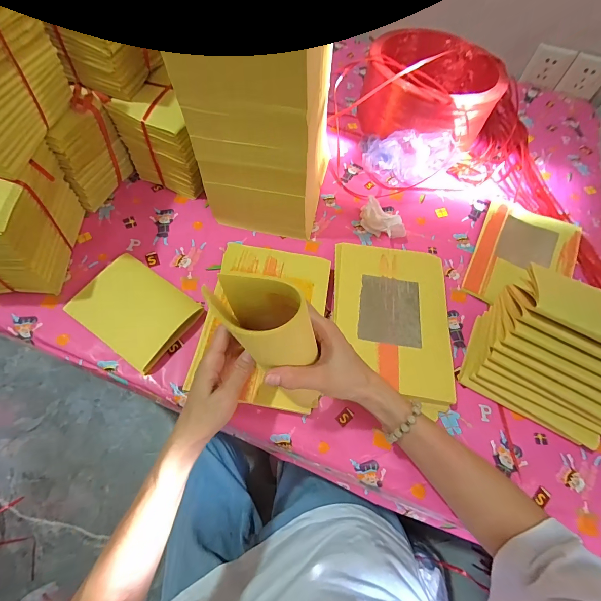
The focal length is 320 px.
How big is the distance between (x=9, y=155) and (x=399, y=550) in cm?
71.9

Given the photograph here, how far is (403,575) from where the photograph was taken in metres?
0.443

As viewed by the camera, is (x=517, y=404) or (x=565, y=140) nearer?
(x=517, y=404)

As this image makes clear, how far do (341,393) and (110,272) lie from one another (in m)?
0.384

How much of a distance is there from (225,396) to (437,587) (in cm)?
50.3

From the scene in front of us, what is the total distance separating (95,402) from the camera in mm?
1112

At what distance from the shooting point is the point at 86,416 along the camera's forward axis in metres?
1.094

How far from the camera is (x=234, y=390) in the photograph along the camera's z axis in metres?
0.332

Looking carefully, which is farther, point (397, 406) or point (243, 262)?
point (243, 262)

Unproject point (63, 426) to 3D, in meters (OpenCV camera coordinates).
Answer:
(-0.789, 0.420, 1.077)

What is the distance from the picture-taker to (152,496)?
0.300 m

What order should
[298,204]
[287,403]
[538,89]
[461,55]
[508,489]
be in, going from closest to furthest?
[508,489], [287,403], [298,204], [461,55], [538,89]

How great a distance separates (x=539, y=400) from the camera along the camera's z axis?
40.4 cm

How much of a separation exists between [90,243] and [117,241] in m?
0.039

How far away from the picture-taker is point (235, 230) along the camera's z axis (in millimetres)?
554

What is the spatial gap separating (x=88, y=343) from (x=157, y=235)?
7.88 inches

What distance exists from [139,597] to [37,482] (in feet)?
3.359

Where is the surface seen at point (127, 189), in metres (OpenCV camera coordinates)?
(-0.308, -0.197, 0.578)

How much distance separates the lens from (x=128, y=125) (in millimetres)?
494

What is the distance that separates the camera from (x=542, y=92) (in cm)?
82.0

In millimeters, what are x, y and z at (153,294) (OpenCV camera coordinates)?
(-213, -8, 470)

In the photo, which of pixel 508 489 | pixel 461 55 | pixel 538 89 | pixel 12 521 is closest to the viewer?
pixel 508 489

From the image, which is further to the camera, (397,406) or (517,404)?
(517,404)
